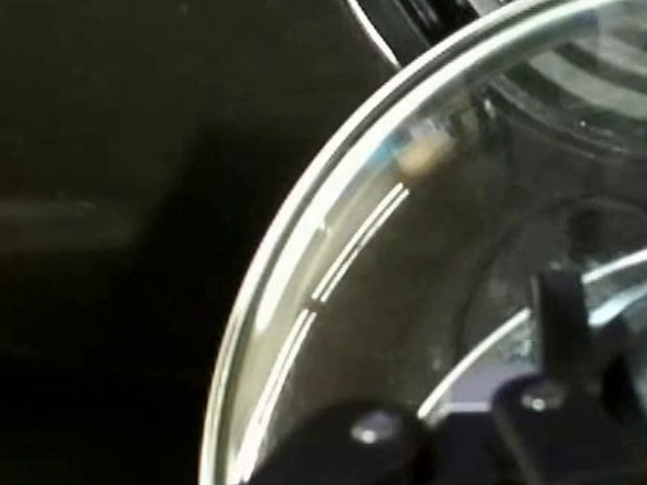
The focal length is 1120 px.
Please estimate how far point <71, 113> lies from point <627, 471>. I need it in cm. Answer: about 29.4 centimetres
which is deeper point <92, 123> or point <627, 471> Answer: point <92, 123>
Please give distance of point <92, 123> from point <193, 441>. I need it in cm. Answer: about 10.3 centimetres
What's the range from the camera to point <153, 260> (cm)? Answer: about 36.2 centimetres
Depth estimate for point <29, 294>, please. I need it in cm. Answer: about 37.7 centimetres
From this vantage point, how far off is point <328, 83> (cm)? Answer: about 33.9 centimetres
